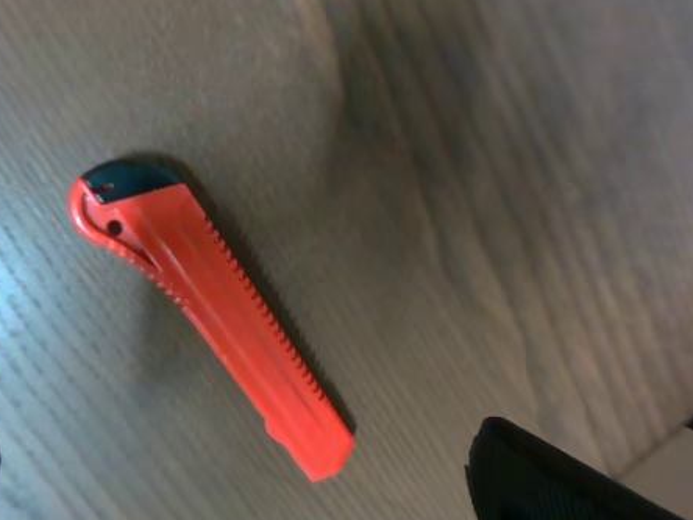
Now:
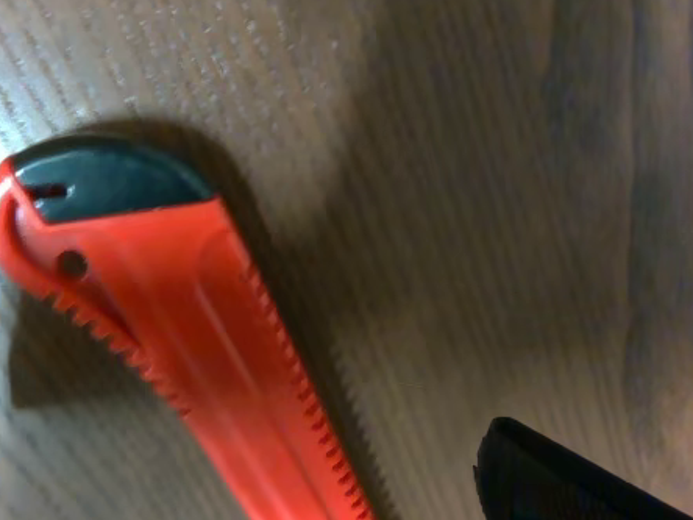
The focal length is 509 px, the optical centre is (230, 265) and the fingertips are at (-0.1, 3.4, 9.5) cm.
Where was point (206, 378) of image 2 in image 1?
[193, 283]
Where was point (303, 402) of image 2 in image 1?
[254, 299]
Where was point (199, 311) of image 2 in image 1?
[183, 243]
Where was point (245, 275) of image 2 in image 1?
[204, 222]
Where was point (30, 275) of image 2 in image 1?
[94, 234]
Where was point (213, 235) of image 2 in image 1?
[184, 200]
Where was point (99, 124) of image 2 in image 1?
[118, 158]
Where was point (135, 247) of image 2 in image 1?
[146, 211]
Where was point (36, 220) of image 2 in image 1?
[96, 203]
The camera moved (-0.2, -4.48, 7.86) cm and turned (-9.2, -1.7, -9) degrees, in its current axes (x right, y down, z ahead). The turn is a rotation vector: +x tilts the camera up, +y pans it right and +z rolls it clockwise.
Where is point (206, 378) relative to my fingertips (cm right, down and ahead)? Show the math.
In image 1: (193, 283)
Lens distortion: small
Without the rotation = (193, 283) rotated by (9.2, 1.7, 9) degrees = (212, 196)
Parallax in y = 196 − 378 = -182 px
Pixels from centre = 196 − 265 = -69 px
Depth = (focal length × move down − pixels from centre × move ahead) / parallax = (509 × (-4.48) − (-69) × 7.86) / (-182) = (-2280.32 − (-542.34)) / (-182) = -1737.98 / (-182) = 9.5 cm
Right of the camera = (x − centre x) × depth / focal length = (206 − 230) × 9.5 / 509 = -0.4 cm
Down from the camera = (y − centre y) × depth / focal length = (378 − 265) × 9.5 / 509 = 2.1 cm
From the fingertips = (right, down, depth) − fingertips = (-0.4, 2.1, 9.5) − (-0.1, 3.4, 9.5) = (-0.3, -1.3, 0.0) cm
Would the fingertips close on that exact spot? maybe
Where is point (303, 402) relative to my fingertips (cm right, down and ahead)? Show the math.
In image 1: (254, 299)
Lens distortion: small
Without the rotation = (254, 299) rotated by (9.2, 1.7, 9) degrees = (270, 222)
Parallax in y = 222 − 402 = -180 px
Pixels from centre = 222 − 265 = -43 px
Depth = (focal length × move down − pixels from centre × move ahead) / parallax = (509 × (-4.48) − (-43) × 7.86) / (-180) = (-2280.32 − (-337.98)) / (-180) = -1942.34 / (-180) = 10.8 cm
Right of the camera = (x − centre x) × depth / focal length = (303 − 230) × 10.8 / 509 = 1.5 cm
Down from the camera = (y − centre y) × depth / focal length = (402 − 265) × 10.8 / 509 = 2.9 cm
From the fingertips = (right, down, depth) − fingertips = (1.5, 2.9, 10.8) − (-0.1, 3.4, 9.5) = (1.6, -0.5, 1.3) cm
Would the fingertips close on that exact spot? maybe
